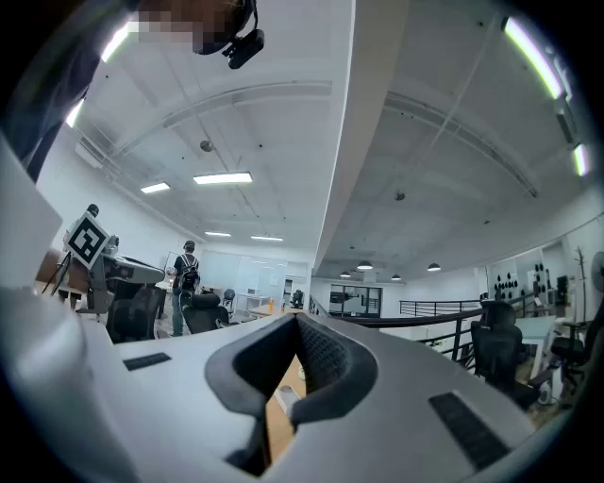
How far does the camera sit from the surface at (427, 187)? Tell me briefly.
251 cm.

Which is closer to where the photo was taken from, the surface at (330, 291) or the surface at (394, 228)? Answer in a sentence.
The nearer one is the surface at (394, 228).

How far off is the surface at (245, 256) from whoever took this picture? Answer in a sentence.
The camera is 572 cm from the surface at (245, 256).

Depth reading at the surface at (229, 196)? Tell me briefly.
Roughly 400 cm.

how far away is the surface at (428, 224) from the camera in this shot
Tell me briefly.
375 cm or so.

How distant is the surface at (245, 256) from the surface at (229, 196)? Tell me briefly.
About 262 cm.

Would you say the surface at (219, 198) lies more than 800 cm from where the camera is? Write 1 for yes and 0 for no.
0

